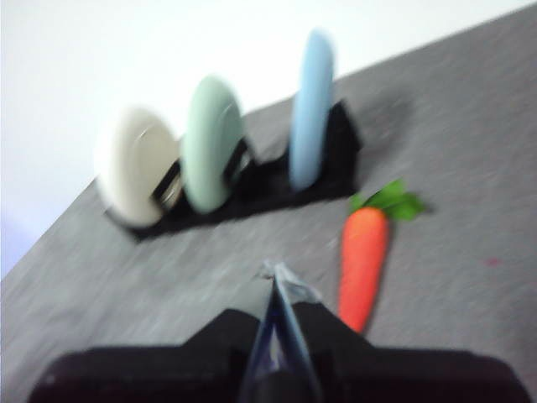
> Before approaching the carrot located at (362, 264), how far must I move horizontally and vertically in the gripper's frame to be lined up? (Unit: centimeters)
In gripper coordinates, pointing the fingers straight at the carrot located at (362, 264) calls for a shift of 8.1 centimeters to the right and 10.8 centimeters down.
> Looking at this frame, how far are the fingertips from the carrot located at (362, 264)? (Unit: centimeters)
The fingertips are 22.9 centimeters from the carrot located at (362, 264).
